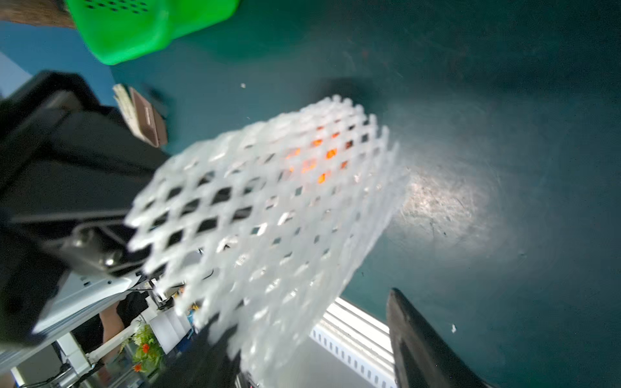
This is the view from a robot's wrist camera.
- If the end effector should aim straight at the perforated green plastic basket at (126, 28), what in-plane move is needed? No need to be exact.
- 11 inches left / 5 inches up
- remaining fingertip advance to the perforated green plastic basket? No need to be exact.
- 12 inches
